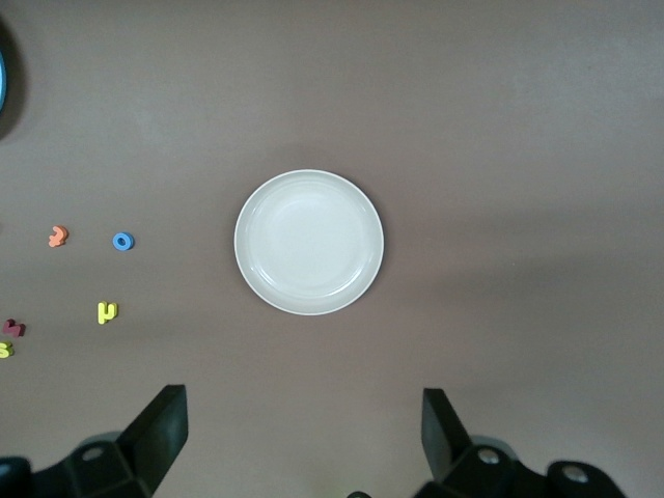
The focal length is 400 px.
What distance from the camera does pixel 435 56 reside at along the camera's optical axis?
50.2 cm

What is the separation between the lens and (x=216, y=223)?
1.823 ft

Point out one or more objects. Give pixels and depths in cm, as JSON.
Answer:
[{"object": "beige plate", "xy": [308, 242], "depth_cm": 55.3}]

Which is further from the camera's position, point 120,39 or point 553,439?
point 553,439

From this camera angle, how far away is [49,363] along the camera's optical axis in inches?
24.08

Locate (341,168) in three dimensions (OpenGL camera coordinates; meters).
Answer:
(0.010, 0.109, -0.535)

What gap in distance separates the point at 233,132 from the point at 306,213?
0.14 metres

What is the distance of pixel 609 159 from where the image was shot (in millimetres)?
525

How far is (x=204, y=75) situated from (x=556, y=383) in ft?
2.17

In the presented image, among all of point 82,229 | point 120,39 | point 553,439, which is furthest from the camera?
point 553,439

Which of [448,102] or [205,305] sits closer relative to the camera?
[448,102]

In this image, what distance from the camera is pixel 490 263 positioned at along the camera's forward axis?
56.0 cm

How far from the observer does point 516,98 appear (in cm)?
51.1

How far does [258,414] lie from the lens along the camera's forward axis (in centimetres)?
62.3

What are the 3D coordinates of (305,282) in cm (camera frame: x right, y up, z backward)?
(-4.1, -4.5, -56.6)

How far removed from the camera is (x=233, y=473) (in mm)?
650

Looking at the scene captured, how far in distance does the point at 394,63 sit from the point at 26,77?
47.6 centimetres

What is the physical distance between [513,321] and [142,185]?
55.6 cm
